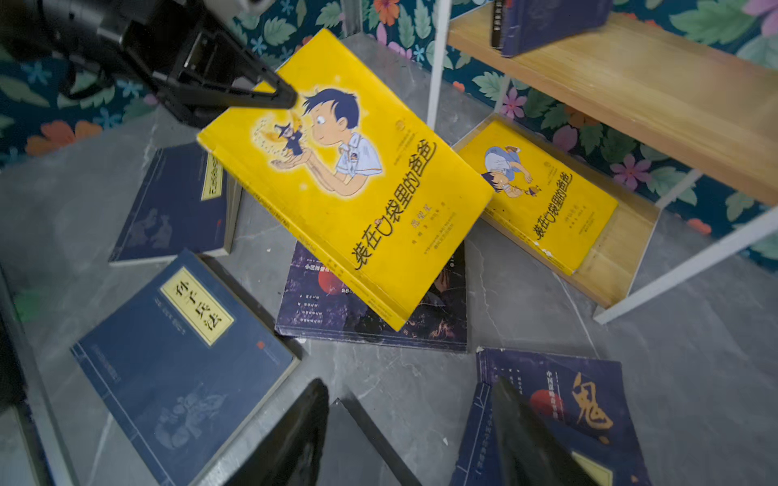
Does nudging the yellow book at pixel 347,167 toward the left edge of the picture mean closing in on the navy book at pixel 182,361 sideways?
yes
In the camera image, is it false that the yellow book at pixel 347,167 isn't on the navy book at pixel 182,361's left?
no
